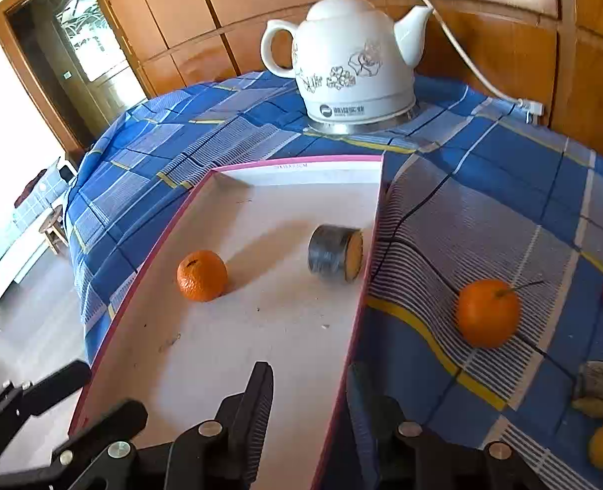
- distance camera the surface at <526, 357>
- From where the picture was taken, the surface at <526, 357> is about 14.2 cm away.
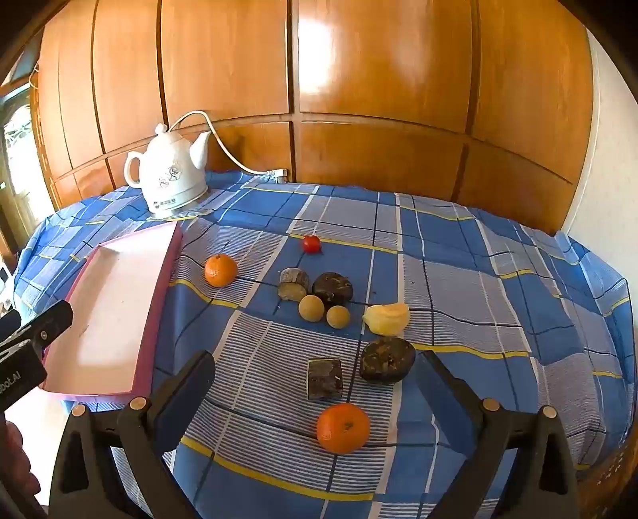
- distance camera the surface at <324, 413>
- From where the picture was taken, the surface at <324, 413> is about 15.5 cm away.
